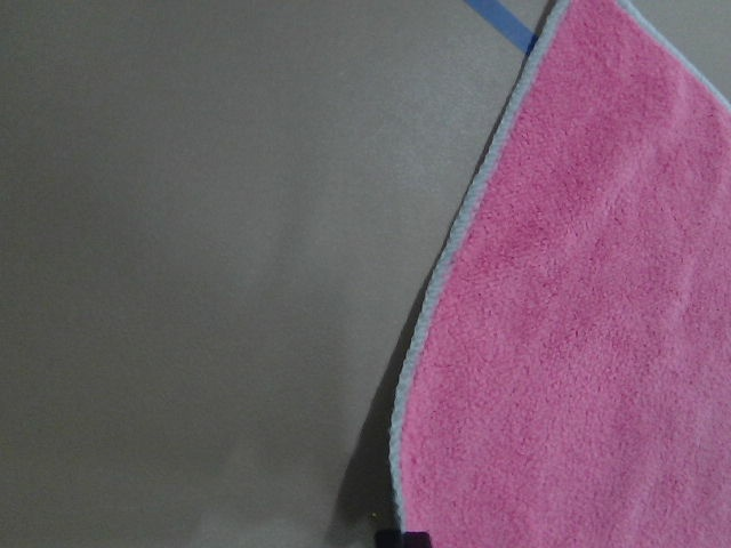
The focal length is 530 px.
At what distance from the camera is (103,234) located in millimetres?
144

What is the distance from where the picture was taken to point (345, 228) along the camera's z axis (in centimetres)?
17.4

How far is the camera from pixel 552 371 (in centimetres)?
20.4

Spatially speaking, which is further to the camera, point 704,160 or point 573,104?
point 704,160

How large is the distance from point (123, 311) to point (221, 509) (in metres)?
0.064

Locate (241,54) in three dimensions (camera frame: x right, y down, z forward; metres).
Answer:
(-0.038, -0.068, 0.161)

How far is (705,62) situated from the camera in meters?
0.253

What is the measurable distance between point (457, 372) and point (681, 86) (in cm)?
17.2

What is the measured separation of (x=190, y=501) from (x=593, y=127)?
20.0cm

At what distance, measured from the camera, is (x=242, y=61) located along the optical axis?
6.34 inches

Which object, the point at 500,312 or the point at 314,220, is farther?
the point at 500,312

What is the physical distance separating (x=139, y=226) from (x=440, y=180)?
0.101 m

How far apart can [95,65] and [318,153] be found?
0.067 meters

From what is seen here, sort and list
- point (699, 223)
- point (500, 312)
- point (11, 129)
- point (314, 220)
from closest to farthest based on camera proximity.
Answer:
point (11, 129)
point (314, 220)
point (500, 312)
point (699, 223)

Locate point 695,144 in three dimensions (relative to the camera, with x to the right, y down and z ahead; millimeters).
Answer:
(150, -60, 241)

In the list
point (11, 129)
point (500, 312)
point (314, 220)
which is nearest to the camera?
point (11, 129)

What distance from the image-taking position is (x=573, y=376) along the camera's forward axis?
20.8 centimetres

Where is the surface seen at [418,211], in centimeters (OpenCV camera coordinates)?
(1.9, -2.3, 18.5)

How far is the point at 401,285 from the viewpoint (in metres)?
0.181

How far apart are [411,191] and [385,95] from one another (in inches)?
1.33

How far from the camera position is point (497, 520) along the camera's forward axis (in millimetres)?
190

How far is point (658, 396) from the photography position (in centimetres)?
22.8

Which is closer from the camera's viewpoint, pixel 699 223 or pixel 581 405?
pixel 581 405
